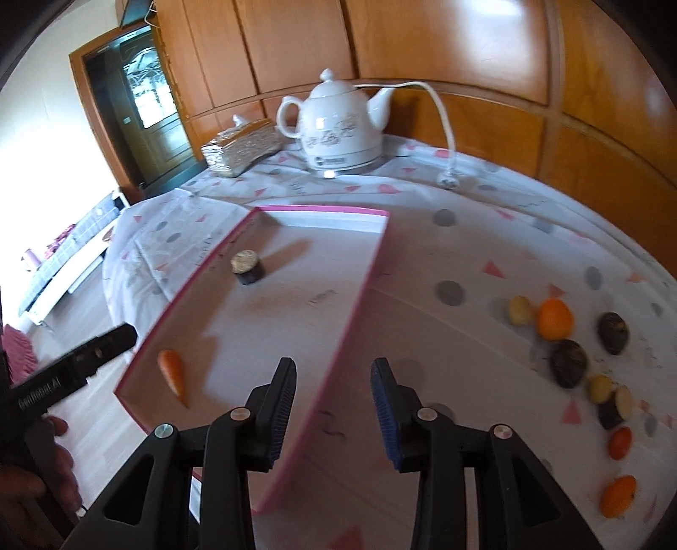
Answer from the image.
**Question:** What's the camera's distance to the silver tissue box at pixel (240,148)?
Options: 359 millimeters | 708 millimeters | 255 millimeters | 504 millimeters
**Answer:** 504 millimeters

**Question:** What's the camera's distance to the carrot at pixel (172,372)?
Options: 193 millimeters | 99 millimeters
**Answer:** 193 millimeters

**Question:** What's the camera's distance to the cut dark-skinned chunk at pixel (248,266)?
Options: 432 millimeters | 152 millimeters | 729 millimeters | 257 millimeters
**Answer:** 257 millimeters

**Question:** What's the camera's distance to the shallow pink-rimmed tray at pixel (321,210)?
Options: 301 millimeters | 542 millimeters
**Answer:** 301 millimeters

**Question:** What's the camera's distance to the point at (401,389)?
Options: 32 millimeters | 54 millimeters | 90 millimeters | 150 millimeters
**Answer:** 90 millimeters

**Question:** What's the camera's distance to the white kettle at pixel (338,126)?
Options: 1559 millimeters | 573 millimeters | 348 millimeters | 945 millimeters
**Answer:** 348 millimeters

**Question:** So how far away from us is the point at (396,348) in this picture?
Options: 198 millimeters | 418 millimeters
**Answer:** 198 millimeters

